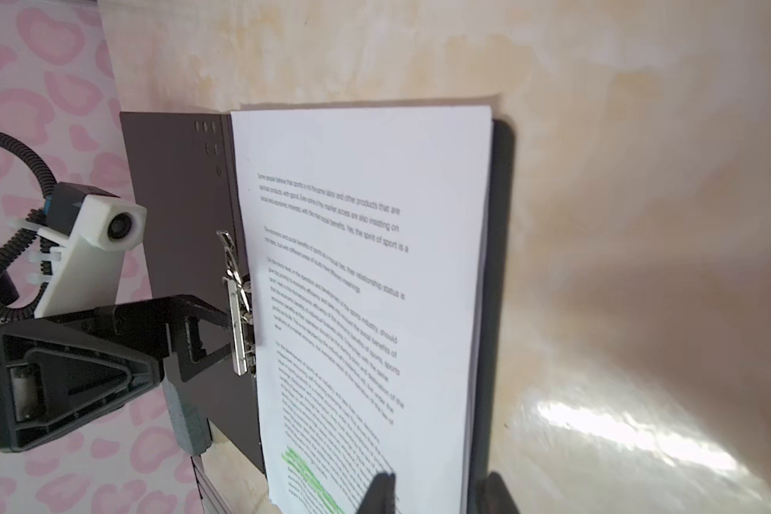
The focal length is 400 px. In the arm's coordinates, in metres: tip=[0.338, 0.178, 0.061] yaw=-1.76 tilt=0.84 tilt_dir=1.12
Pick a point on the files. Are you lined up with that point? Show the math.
Files: pixel (373, 282)
Spot straight below the gripper: (544, 404)
Error right in the picture: about -0.083 m
Error up in the picture: about 0.021 m
Picture right, in the arm's axes = (cos(yaw), sin(yaw)) = (cos(-1.76), sin(-1.76)) = (-0.188, -0.982)
Picture up, in the arm's axes = (-sin(yaw), cos(yaw)) = (0.982, -0.188)
Move = error right * picture right + error up * picture up = -0.083 * (-0.188, -0.982) + 0.021 * (0.982, -0.188) = (0.036, 0.078) m
Goal = tip + move = (0.338, 0.178) + (0.036, 0.078) = (0.374, 0.256) m
Distance to move = sqrt(0.036^2 + 0.078^2) = 0.086 m
Lined up (within 0.02 m)? 0.086 >= 0.02, so no
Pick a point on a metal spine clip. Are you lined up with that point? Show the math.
Metal spine clip: pixel (239, 311)
Spot straight below the gripper: (544, 404)
Error right in the picture: about -0.256 m
Error up in the picture: about -0.039 m (as if seen from straight overhead; perspective puts the point's pixel above the landing spot)
Picture right, in the arm's axes = (cos(yaw), sin(yaw)) = (cos(-1.76), sin(-1.76)) = (-0.188, -0.982)
Picture up, in the arm's axes = (-sin(yaw), cos(yaw)) = (0.982, -0.188)
Move = error right * picture right + error up * picture up = -0.256 * (-0.188, -0.982) + (-0.039) * (0.982, -0.188) = (0.010, 0.259) m
Goal = tip + move = (0.338, 0.178) + (0.010, 0.259) = (0.348, 0.437) m
Distance to move = sqrt(0.010^2 + 0.259^2) = 0.259 m
Lined up (within 0.02 m)? 0.259 >= 0.02, so no
